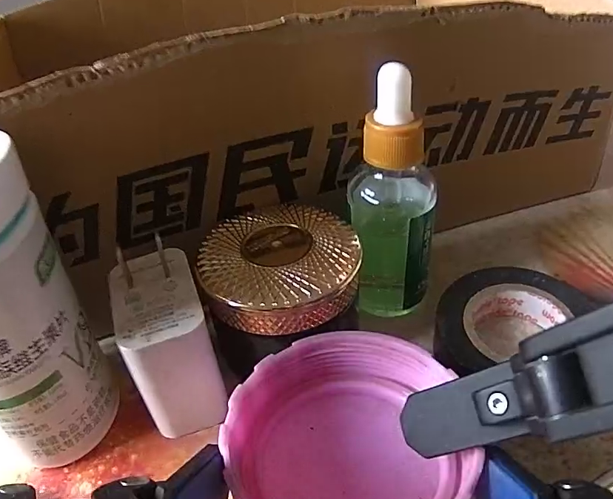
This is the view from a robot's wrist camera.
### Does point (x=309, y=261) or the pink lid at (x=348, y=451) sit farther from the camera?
point (x=309, y=261)

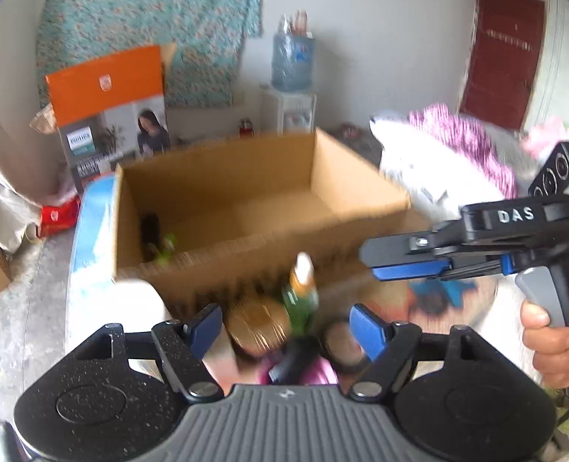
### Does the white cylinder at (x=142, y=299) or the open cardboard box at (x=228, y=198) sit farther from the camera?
open cardboard box

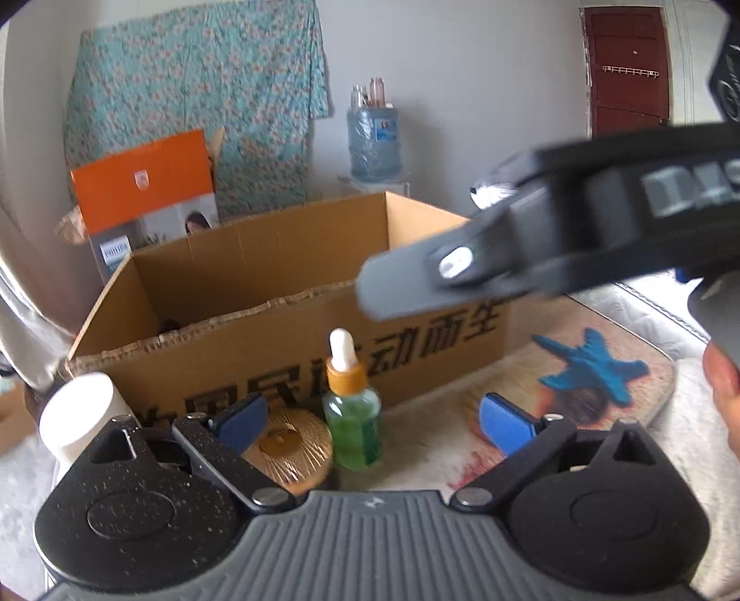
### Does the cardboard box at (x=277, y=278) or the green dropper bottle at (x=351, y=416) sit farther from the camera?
cardboard box

